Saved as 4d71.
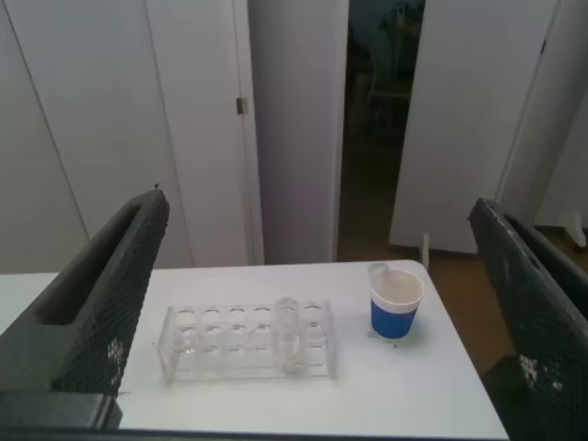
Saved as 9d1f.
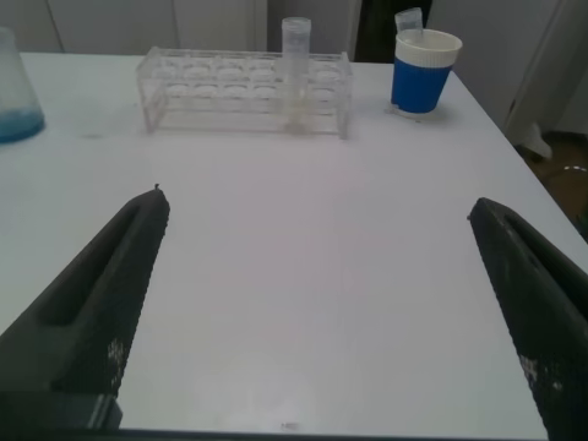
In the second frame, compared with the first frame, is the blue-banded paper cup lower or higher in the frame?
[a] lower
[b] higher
b
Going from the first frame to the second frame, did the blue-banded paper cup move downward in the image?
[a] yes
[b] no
b
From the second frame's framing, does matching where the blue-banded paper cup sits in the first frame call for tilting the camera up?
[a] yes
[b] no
a
